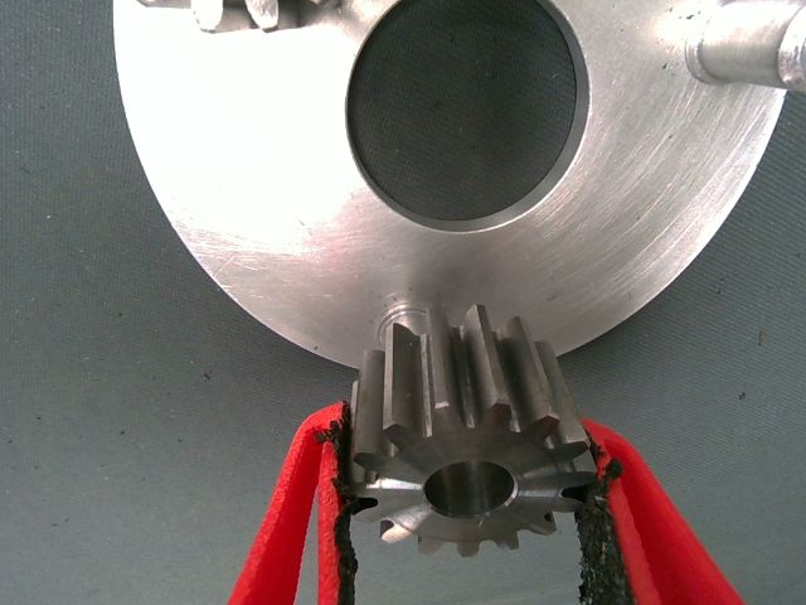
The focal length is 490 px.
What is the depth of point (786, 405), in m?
0.16
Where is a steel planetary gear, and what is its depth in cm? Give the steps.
Location: (471, 444)
Edges: (352, 450), (576, 410)
Span in the image = √((576 - 352)² + (450 - 410)²) = 228 px
Real span ≈ 3.6 cm
Distance = focal length · real span / span in the image = 490 · 3.6 / 228 = 7.7 cm
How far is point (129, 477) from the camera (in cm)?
15.2
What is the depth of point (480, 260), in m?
0.12
